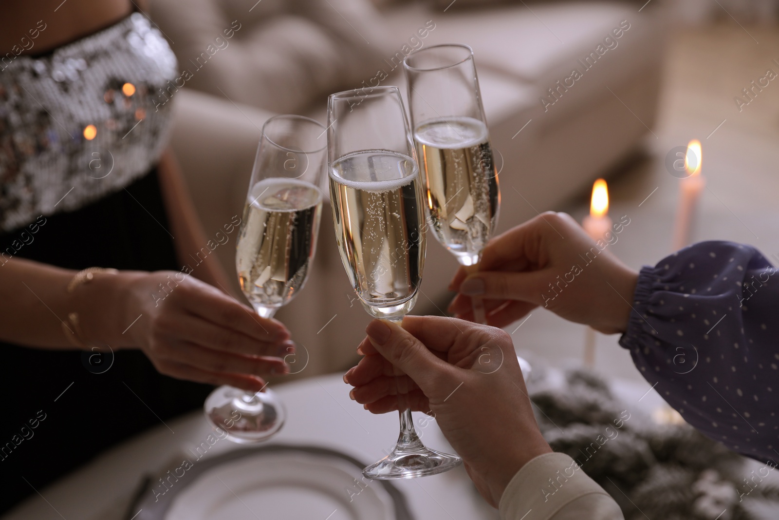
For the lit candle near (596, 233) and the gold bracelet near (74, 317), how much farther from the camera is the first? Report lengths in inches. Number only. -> 8.3
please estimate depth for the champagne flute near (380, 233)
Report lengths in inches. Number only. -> 23.2
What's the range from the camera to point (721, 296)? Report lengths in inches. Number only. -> 26.7
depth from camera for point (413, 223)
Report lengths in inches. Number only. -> 23.3
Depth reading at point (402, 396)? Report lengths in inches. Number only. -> 25.1
